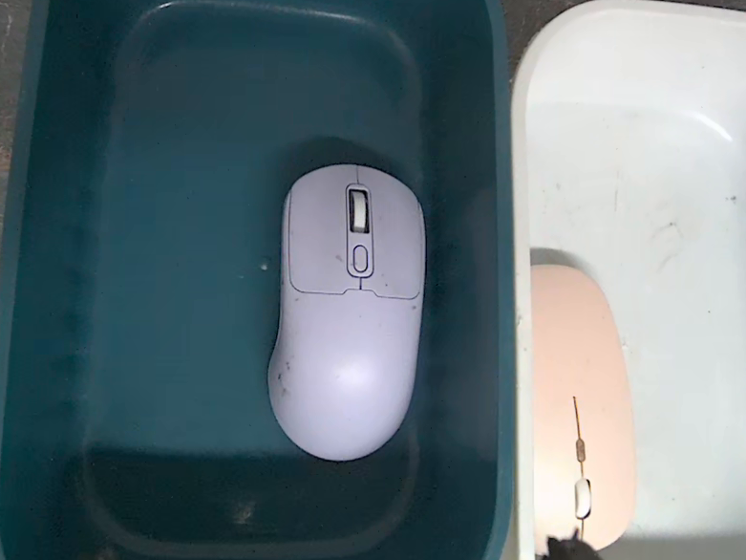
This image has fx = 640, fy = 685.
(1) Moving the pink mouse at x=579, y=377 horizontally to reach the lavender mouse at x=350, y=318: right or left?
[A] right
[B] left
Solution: [B]
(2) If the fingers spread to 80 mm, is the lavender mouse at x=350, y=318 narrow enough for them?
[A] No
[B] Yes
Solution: [B]
